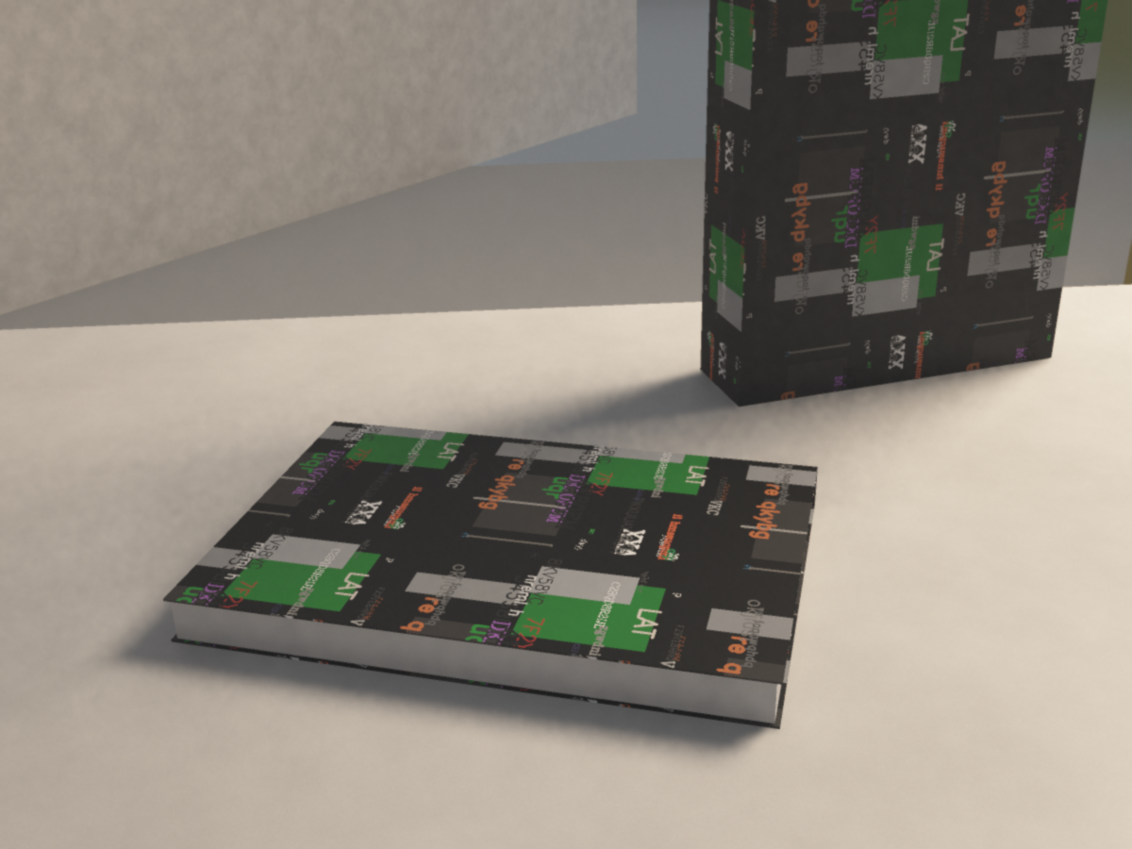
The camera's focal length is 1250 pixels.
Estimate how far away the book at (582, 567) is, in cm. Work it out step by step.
Actual size ~ 23.6 cm
Edge pixels: (240, 518), (799, 598)
Apparent size = sqrt((799 - 240)**2 + (598 - 518)**2) = 565 px
Depth = focal length * actual size / apparent size = 1250 * 23.6 / 565 = 52.2 cm
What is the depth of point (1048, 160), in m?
0.661
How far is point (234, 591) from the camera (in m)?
0.482
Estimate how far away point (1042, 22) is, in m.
0.626
